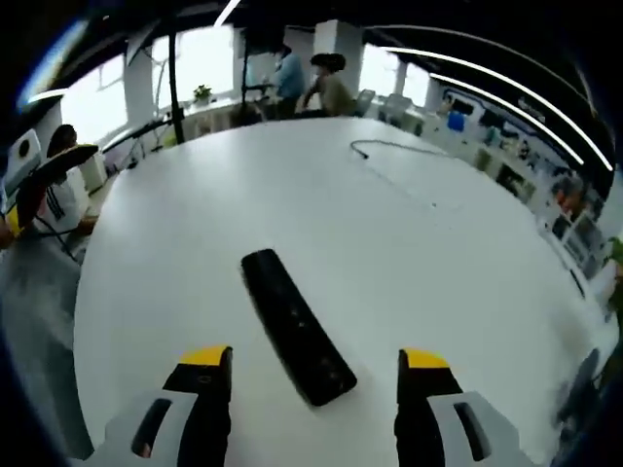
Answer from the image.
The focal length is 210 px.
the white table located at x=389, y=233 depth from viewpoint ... 9.9 inches
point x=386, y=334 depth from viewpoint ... 6.3 inches
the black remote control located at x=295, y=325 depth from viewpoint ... 5.9 inches
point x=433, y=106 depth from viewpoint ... 138.7 inches
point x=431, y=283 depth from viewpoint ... 7.9 inches
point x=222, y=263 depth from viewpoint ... 8.1 inches
